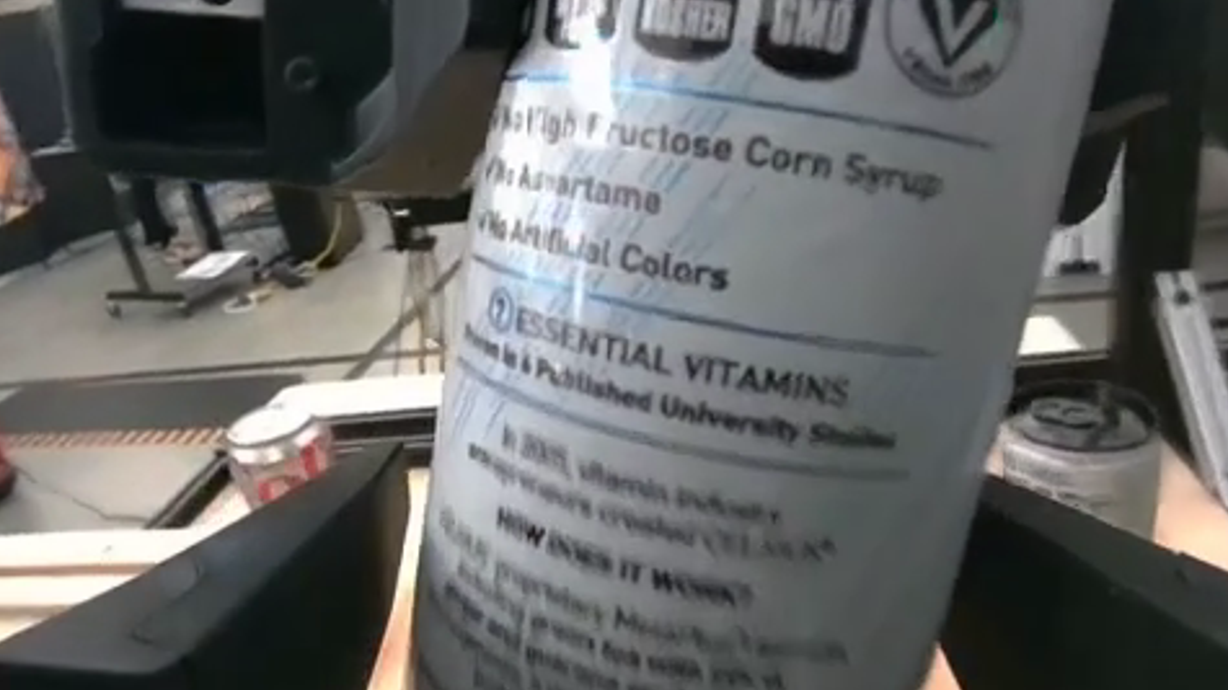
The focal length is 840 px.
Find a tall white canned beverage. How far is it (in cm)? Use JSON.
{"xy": [771, 169], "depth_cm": 5.9}
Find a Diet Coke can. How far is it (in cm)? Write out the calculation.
Location: (277, 440)
Opposite edges: (231, 471), (326, 424)
Size in the image = √((326 - 231)² + (471 - 424)²) = 106 px
Real size ≈ 6.4 cm
Distance = focal length · real size / size in the image = 840 · 6.4 / 106 = 50.7 cm
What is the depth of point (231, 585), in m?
0.067
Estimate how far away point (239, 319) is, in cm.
383.7
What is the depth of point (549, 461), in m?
0.068
